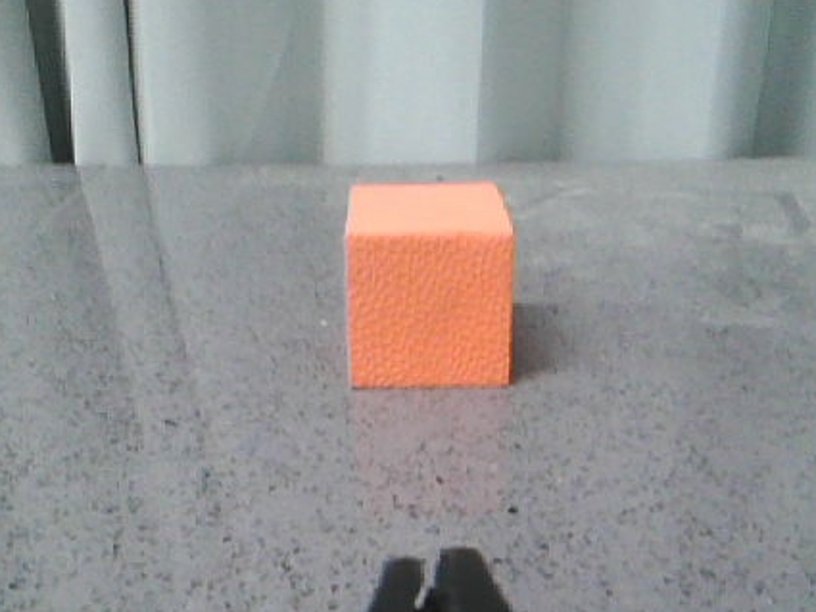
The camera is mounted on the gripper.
Prompt: How far should the jaws open to grab the orange cube at [429, 246]? I need it in mm. Answer in a sentence.
Response: That'd be about 58 mm.

